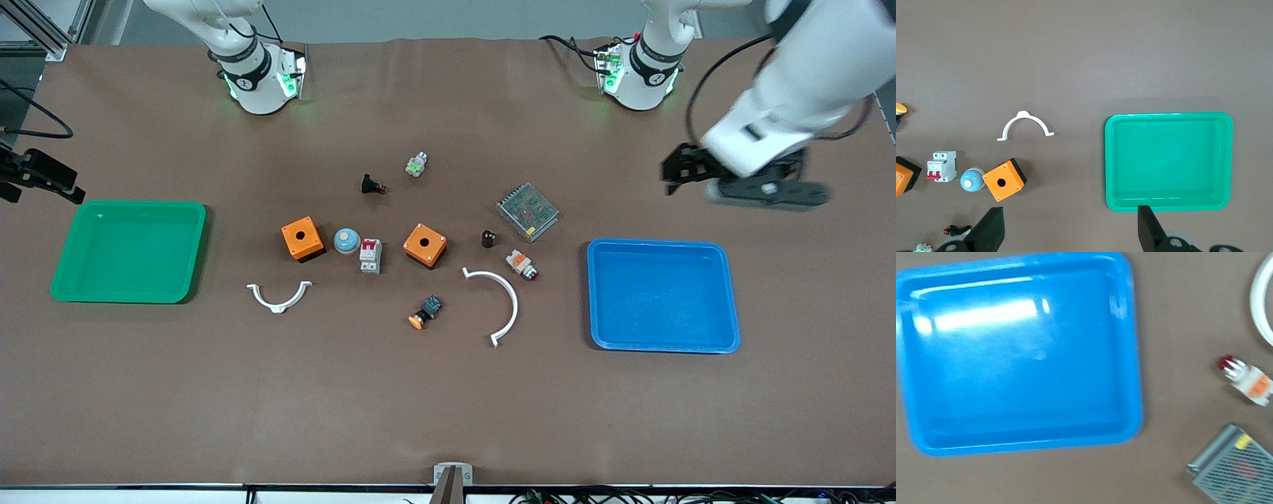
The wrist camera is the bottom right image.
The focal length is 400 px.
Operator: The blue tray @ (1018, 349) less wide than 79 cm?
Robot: Yes.
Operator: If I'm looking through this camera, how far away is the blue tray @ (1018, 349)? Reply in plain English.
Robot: The blue tray @ (1018, 349) lies at roughly 56.7 cm from the camera.
